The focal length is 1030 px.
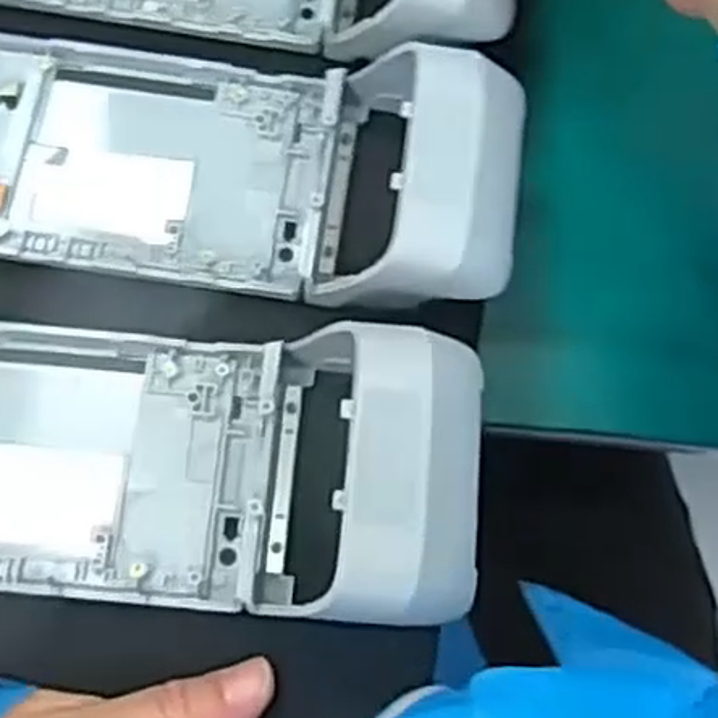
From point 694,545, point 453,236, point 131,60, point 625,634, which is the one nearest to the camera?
point 453,236

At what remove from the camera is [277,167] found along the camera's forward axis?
35.2 cm

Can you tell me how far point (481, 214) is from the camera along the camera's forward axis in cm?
30.7

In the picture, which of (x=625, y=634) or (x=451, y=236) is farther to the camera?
(x=625, y=634)

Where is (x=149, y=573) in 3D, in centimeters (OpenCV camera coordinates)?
(-6.2, 6.2, 30.8)

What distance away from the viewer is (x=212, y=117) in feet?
1.161

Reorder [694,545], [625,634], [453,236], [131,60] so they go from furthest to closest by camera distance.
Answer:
1. [694,545]
2. [625,634]
3. [131,60]
4. [453,236]

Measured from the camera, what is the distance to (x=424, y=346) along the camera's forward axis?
0.950 ft

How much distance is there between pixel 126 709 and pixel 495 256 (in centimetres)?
16.6

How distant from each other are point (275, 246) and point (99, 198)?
0.062 metres

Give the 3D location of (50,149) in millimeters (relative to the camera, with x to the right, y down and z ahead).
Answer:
(-106, -72, 350)

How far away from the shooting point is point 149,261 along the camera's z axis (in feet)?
1.103

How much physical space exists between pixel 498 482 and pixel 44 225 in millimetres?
213

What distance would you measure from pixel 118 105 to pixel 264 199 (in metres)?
0.062

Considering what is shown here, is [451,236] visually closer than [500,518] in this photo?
Yes

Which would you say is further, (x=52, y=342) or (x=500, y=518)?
(x=500, y=518)

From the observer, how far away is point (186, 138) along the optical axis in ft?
1.153

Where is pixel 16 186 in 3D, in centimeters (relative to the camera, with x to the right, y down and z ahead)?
(-11.6, -5.8, 34.5)

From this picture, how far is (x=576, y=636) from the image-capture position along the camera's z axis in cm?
41.2

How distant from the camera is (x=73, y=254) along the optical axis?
0.337 m

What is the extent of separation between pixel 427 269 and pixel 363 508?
74 mm

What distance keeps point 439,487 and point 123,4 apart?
0.691 feet

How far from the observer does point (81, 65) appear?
0.357 m
